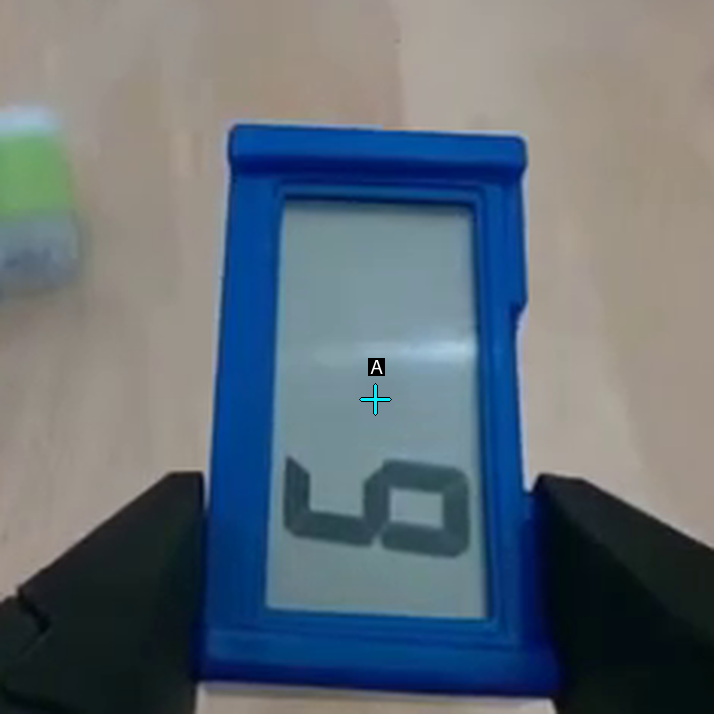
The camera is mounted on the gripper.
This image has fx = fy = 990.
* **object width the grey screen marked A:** 0.8 inches.
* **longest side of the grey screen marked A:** 1.8 inches.
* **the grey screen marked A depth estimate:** 4.1 inches.
